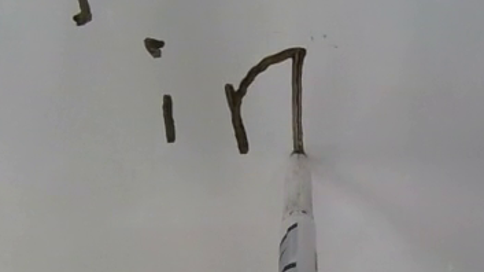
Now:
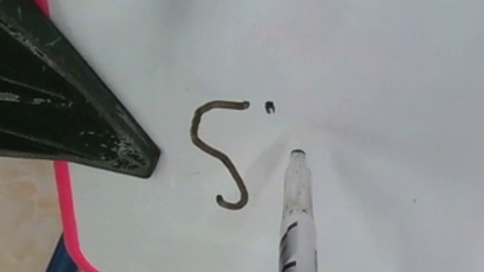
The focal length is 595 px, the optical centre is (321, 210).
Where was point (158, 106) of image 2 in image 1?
out of view
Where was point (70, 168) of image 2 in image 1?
out of view
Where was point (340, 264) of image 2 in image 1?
out of view
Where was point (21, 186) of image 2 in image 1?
out of view
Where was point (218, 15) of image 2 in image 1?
out of view
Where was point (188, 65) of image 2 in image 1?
out of view
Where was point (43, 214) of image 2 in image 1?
out of view
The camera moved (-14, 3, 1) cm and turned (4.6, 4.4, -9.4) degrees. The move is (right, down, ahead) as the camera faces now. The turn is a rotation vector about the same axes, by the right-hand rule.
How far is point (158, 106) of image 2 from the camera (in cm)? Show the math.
Match in image 1: out of view, so can't triangulate
Depth by eye ≈ 19.6 cm
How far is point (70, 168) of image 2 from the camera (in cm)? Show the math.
Match in image 1: out of view, so can't triangulate
Depth by eye ≈ 21.9 cm
